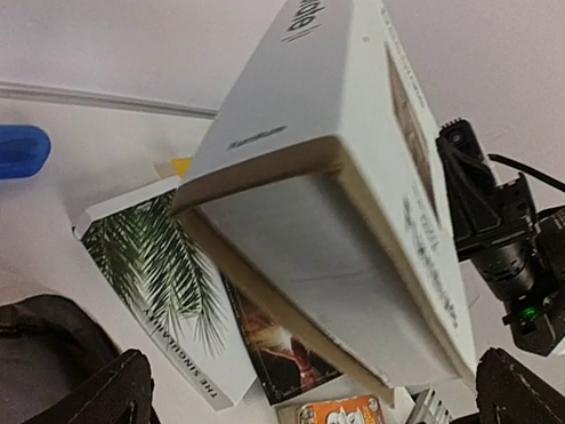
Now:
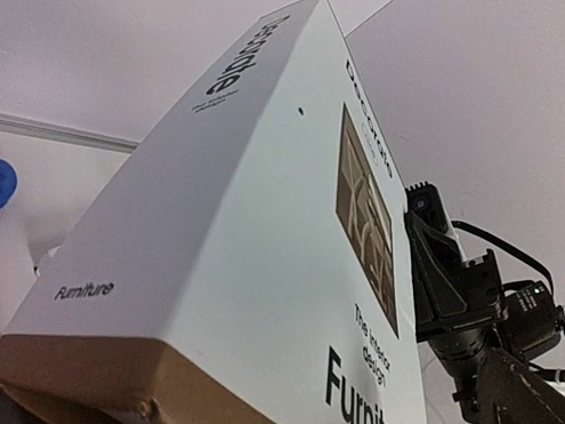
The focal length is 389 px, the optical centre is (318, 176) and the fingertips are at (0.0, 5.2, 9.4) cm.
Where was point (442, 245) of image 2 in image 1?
[475, 168]
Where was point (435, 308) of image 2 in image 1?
[472, 224]
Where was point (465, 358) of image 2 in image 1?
[508, 277]
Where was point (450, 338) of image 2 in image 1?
[490, 255]
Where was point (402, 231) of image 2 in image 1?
[435, 152]
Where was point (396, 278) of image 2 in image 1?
[434, 184]
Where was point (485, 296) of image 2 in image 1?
[517, 210]
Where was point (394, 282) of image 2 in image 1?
[432, 186]
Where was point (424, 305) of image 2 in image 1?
[461, 222]
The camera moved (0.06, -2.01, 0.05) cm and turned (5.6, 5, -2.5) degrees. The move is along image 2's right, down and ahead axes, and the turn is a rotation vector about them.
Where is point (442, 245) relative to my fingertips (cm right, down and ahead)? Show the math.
In image 1: (475, 168)
Lens distortion: too large to triangulate
Estimated depth ~ 27.8 cm
Right of the camera ~ 9.2 cm
Down from the camera ~ 5.1 cm
From the fingertips = (right, down, depth) - fingertips = (9.2, 5.1, 27.8) - (0.0, 5.2, 9.4) = (9.2, -0.1, 18.4) cm
Would closing now pinch that exact spot? no
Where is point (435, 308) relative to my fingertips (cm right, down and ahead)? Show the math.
In image 1: (472, 224)
Lens distortion: too large to triangulate
Estimated depth ~ 25.6 cm
Right of the camera ~ 8.3 cm
Down from the camera ~ 9.2 cm
From the fingertips = (right, down, depth) - fingertips = (8.3, 9.2, 25.6) - (0.0, 5.2, 9.4) = (8.3, 4.0, 16.2) cm
Would closing now pinch that exact spot? no
